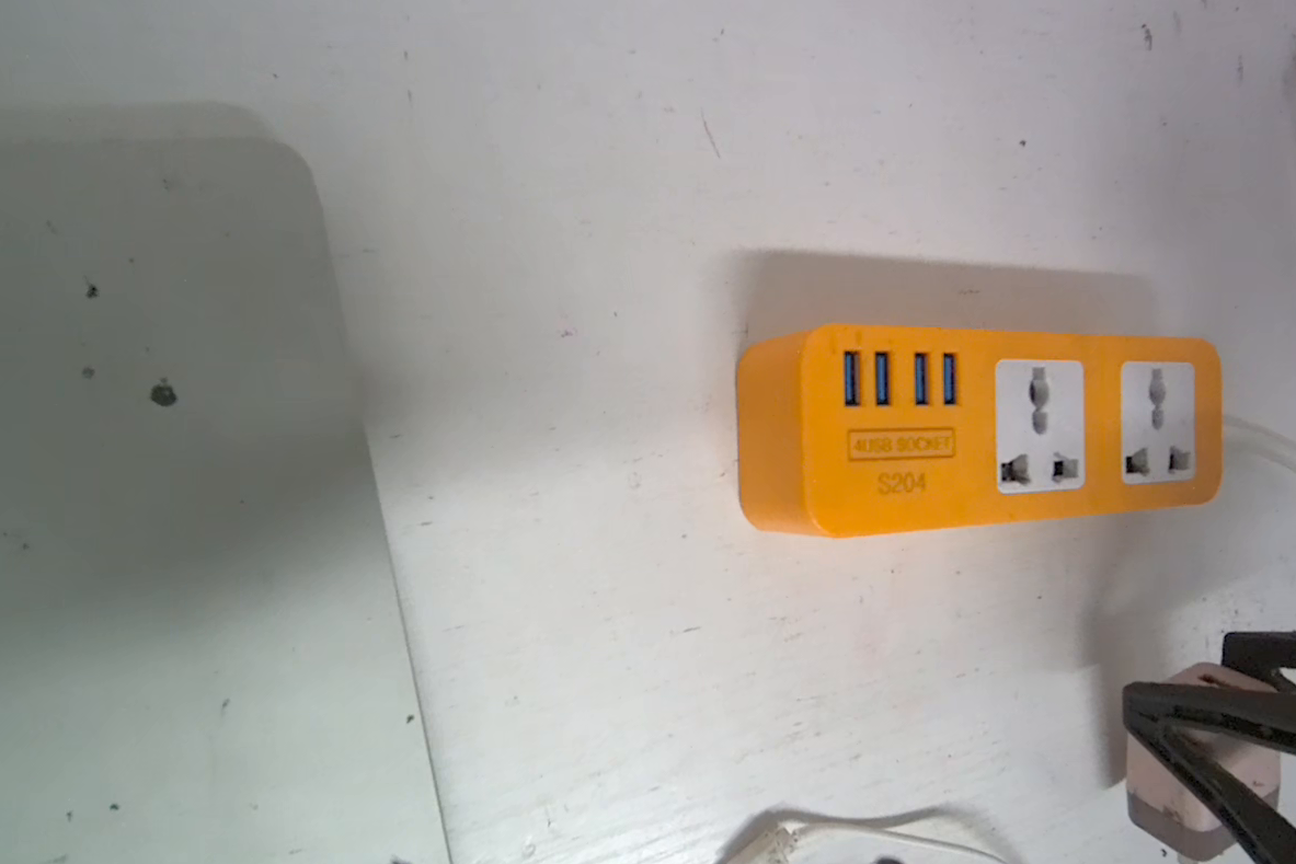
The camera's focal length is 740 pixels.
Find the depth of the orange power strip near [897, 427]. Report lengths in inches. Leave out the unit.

7.2

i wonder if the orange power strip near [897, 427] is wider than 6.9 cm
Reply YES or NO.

NO.

